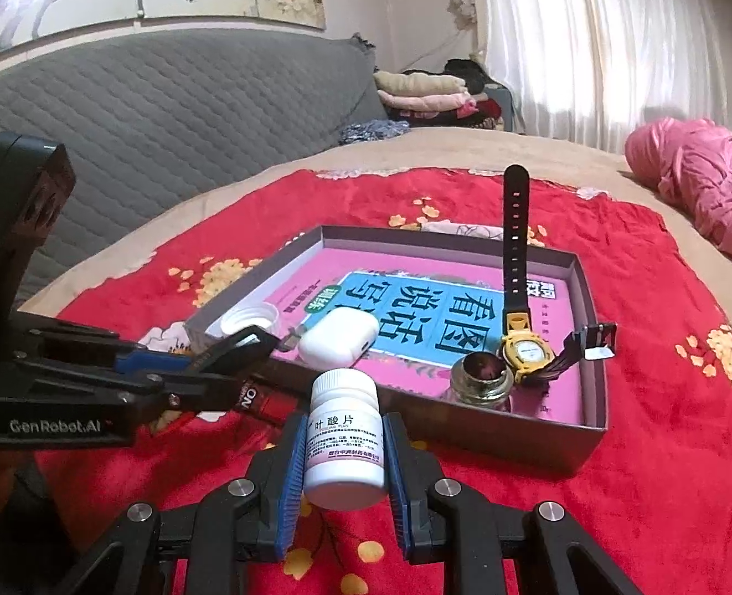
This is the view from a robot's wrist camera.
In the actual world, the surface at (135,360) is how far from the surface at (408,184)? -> 55.2 cm
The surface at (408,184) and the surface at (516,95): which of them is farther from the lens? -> the surface at (516,95)
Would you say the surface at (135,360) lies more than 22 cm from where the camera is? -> no
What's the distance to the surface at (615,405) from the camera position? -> 18.0 cm
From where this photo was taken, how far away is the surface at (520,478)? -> 15.4 cm
